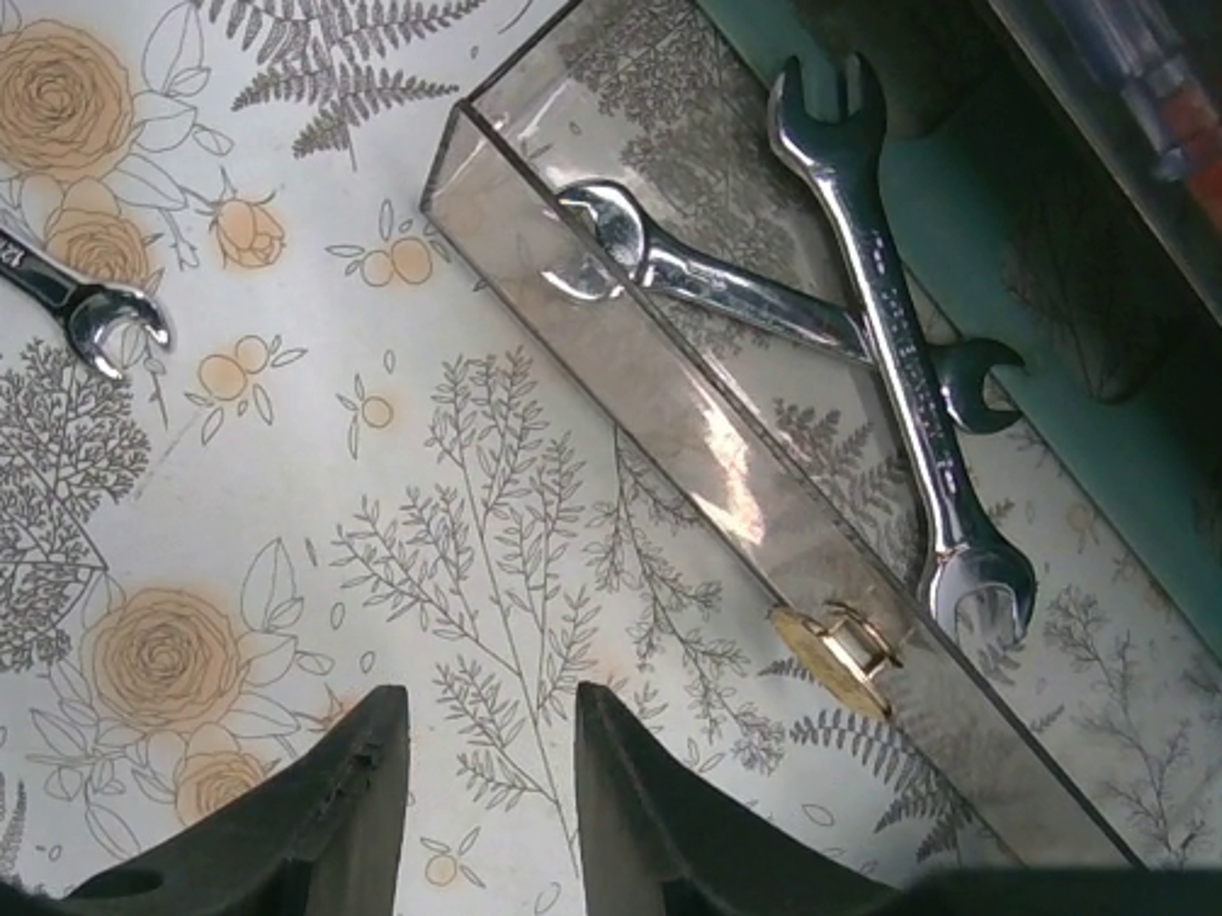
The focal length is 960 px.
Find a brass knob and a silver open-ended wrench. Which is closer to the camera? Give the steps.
Brass knob: at (841, 652), depth ≈ 23.9 cm
Silver open-ended wrench: at (834, 159), depth ≈ 26.5 cm
Compare the depths: 23.9 < 26.5
Answer: brass knob
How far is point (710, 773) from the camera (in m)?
0.29
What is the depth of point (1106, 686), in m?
0.32
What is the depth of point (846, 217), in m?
0.27
